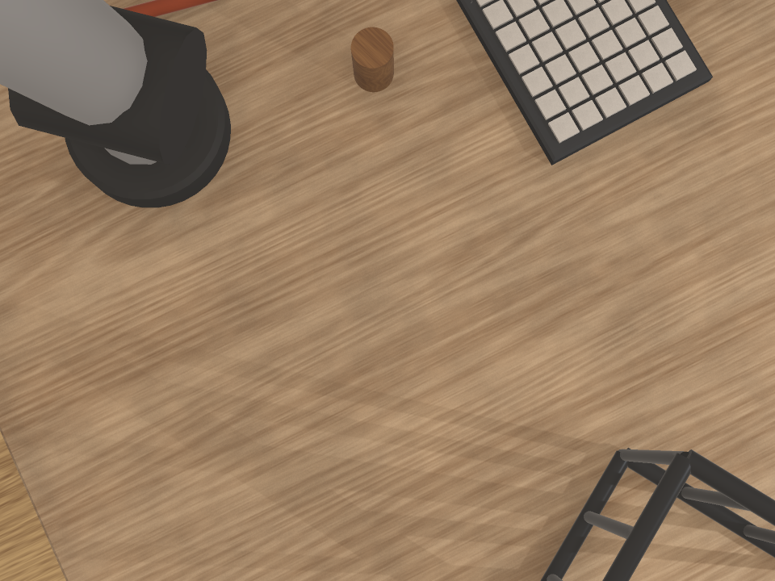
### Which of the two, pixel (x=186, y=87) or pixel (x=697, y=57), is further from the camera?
Pixel (x=697, y=57)

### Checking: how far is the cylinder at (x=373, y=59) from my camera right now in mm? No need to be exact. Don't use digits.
Seven hundred thirty-one millimetres

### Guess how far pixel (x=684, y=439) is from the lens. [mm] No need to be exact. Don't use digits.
Seven hundred forty-four millimetres

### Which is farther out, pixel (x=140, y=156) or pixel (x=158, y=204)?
Pixel (x=158, y=204)

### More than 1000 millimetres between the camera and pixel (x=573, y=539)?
No

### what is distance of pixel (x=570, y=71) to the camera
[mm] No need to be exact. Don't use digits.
Seven hundred sixty-four millimetres

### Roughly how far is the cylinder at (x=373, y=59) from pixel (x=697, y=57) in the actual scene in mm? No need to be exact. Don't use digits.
Two hundred thirty-two millimetres

